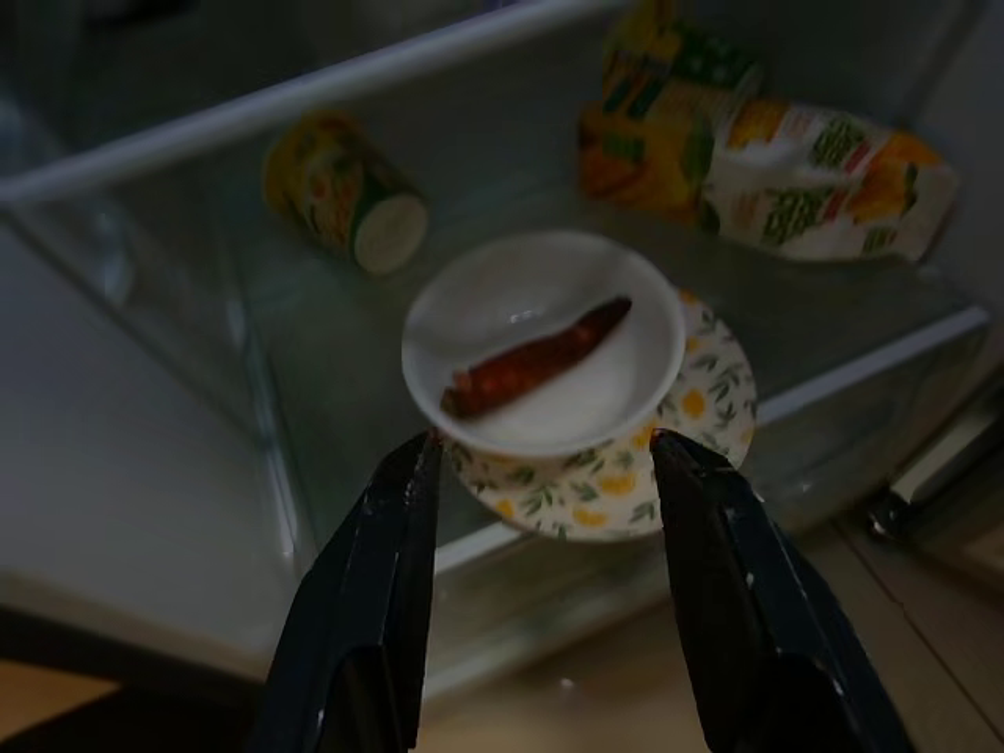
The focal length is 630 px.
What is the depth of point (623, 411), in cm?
26.6
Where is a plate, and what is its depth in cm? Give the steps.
Location: (593, 494)
Edges: (503, 518), (747, 360)
Size in the image = sqrt((747 - 503)**2 + (518 - 360)**2) = 291 px
Actual size ~ 12.3 cm
Depth = focal length * actual size / size in the image = 630 * 12.3 / 291 = 26.6 cm
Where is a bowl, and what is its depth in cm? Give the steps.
Location: (513, 291)
Edges: (402, 344), (683, 344)
Size in the image = 683 - 402 = 281 px
Actual size ~ 11.9 cm
Depth = focal length * actual size / size in the image = 630 * 11.9 / 281 = 26.7 cm
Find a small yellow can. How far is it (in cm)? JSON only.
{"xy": [325, 179], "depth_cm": 29.1}
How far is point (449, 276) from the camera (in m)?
0.29
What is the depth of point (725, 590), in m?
0.07
